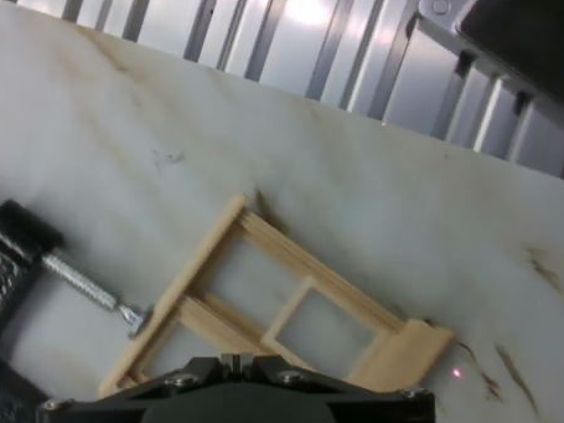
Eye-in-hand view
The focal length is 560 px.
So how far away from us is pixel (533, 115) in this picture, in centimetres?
Maybe 35.0 cm.

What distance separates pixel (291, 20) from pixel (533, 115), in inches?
They're about 6.2 in apart.

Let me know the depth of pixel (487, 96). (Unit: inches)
13.8 in from the camera.

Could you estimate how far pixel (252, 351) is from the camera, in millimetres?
Its depth is about 336 mm.

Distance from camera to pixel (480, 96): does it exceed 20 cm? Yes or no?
yes

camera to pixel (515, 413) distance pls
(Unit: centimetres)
I'd estimate 35.4 cm.

